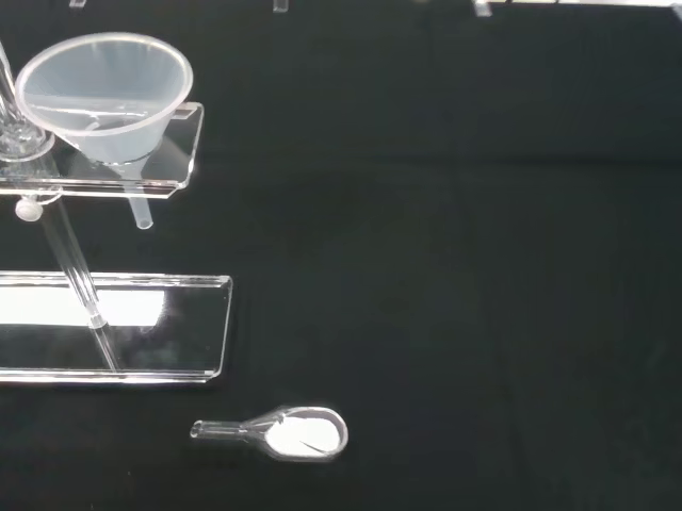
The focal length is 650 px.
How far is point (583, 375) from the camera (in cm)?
50.1
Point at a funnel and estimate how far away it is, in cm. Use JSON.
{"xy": [103, 93], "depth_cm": 38.0}
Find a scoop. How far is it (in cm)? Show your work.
Pixel: (279, 432)
Endpoints: (190, 434), (347, 434)
Span in pixels = 347 − 190 = 157 px
Real span ≈ 10.9 cm
Distance from the camera = focal length × real span ÷ span in pixels = 650 × 10.9 ÷ 157 = 45.1 cm
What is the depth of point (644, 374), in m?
0.504
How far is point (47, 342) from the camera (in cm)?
49.8
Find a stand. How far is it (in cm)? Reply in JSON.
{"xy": [117, 325], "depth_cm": 51.1}
